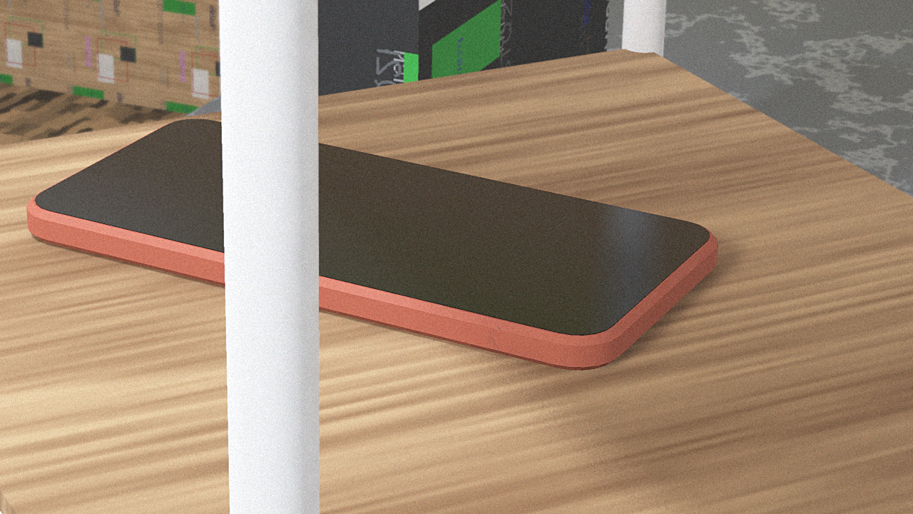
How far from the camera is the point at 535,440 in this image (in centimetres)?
48.6

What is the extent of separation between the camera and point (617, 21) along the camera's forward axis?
143.0 centimetres

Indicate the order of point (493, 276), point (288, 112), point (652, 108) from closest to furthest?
point (288, 112) → point (493, 276) → point (652, 108)

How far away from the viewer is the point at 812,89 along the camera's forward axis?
52.28 inches

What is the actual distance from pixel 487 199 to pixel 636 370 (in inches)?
3.18

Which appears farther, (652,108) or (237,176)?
(652,108)

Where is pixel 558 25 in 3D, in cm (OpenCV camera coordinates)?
(4.0, -9.2, 95.8)

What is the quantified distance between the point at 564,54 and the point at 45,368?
487 mm

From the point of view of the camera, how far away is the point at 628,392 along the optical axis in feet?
1.662

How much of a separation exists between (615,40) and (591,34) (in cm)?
40.7

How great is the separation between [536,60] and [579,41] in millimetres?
47

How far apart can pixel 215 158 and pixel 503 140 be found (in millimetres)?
82

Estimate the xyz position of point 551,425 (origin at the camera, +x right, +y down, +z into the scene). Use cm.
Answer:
(1.9, 3.4, 49.3)

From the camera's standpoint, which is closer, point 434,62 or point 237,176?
point 237,176

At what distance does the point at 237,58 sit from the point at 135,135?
0.344 metres

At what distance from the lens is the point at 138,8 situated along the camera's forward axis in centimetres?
389.1

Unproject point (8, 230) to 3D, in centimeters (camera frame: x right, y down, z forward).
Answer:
(-10.7, -0.6, 57.9)

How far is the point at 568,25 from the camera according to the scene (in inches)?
38.11

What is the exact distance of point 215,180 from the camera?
1.931ft

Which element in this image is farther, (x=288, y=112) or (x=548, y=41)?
(x=548, y=41)

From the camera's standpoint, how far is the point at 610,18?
4.709ft

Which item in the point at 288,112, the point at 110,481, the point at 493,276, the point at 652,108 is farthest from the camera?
the point at 652,108
